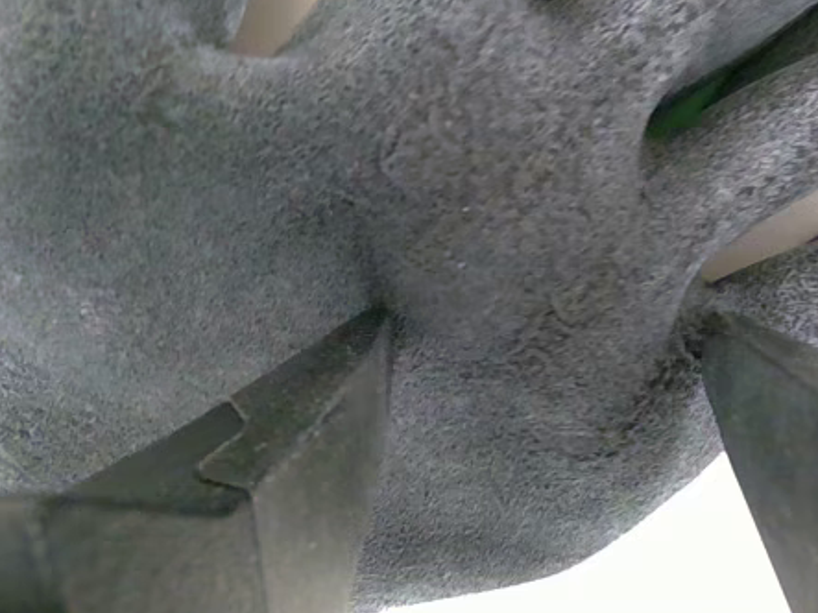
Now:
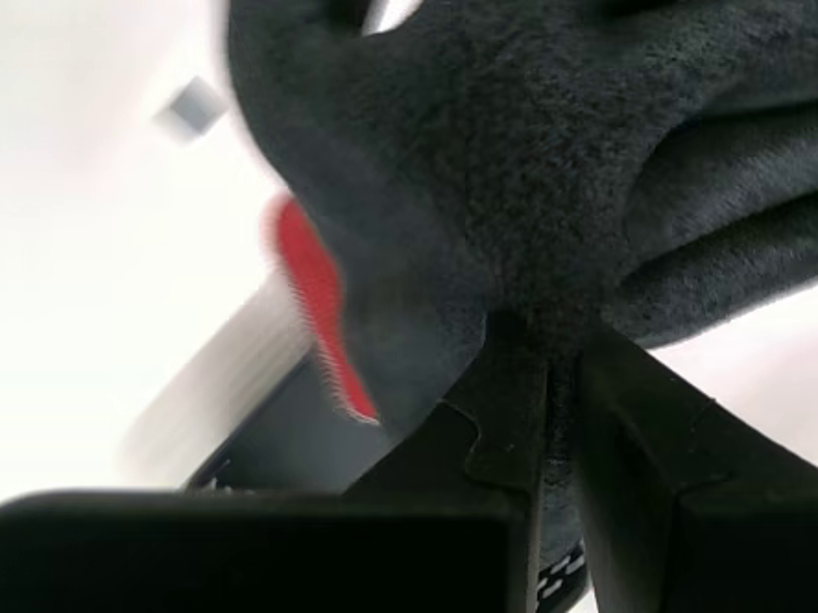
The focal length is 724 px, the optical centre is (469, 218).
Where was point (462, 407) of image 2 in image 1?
on the gripper
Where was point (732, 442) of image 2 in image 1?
on the gripper
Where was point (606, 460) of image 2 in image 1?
on the gripper
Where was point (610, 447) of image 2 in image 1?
on the gripper
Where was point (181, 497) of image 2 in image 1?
on the gripper
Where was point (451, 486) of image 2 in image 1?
on the gripper
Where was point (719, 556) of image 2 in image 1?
on the gripper
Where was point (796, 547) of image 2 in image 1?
on the gripper
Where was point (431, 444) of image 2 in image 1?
on the gripper
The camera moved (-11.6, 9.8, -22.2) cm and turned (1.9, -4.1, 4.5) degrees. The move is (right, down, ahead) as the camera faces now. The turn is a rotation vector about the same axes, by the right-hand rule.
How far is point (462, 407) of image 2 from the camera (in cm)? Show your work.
Match in image 1: it moves with the camera, so can't triangulate
Depth by eye ≈ 7.1 cm
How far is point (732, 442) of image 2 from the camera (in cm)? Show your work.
Match in image 1: it moves with the camera, so can't triangulate
Depth by eye ≈ 6.4 cm
